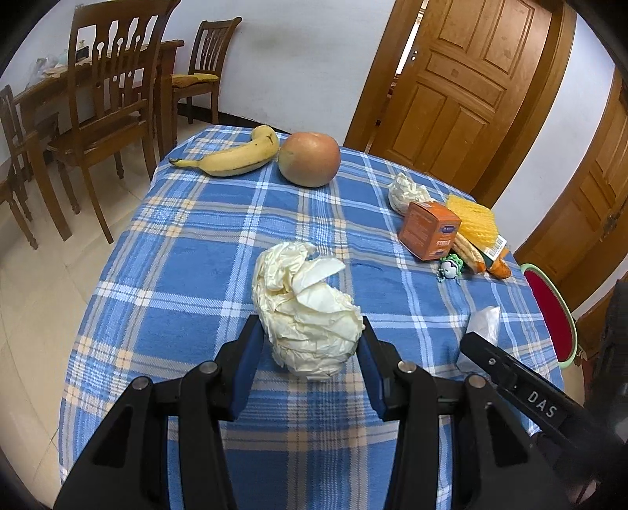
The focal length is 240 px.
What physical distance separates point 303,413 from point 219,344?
0.221 feet

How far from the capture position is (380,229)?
0.836ft

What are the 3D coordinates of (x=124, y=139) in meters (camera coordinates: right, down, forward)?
(-0.694, -0.447, 0.612)

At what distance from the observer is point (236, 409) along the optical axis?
65 millimetres

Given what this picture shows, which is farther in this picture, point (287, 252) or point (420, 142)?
point (420, 142)

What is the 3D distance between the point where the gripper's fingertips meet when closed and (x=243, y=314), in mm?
52

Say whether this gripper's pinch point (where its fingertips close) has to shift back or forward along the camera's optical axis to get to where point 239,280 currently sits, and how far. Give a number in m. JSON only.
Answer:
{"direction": "forward", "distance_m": 0.042}

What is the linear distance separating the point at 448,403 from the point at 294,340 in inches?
2.68

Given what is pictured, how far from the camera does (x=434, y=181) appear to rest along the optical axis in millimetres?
419

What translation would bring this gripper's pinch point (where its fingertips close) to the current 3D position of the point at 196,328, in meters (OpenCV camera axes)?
(-0.074, 0.010, 0.009)

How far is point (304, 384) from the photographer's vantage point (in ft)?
0.445

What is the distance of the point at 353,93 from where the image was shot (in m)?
1.122

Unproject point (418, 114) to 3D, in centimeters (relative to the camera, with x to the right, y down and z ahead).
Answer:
(71.6, -96.8, 128.1)

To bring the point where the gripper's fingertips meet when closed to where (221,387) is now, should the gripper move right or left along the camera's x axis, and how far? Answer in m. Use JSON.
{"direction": "left", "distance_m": 0.030}

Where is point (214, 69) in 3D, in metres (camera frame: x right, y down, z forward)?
(-0.666, -1.312, 1.176)

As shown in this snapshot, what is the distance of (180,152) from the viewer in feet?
0.912

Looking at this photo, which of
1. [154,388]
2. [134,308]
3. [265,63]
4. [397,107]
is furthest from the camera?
[397,107]

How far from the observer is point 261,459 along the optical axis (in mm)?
98

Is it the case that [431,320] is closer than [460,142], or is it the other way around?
[431,320]

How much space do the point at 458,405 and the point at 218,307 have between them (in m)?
0.148

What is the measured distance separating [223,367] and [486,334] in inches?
8.06

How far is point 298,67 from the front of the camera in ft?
3.685

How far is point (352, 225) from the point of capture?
0.803 ft

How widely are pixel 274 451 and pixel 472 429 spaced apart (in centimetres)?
10.7

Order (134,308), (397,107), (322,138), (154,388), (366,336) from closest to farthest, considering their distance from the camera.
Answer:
(154,388) → (366,336) → (134,308) → (322,138) → (397,107)

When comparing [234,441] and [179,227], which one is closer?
[234,441]

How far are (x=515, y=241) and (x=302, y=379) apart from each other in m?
1.682
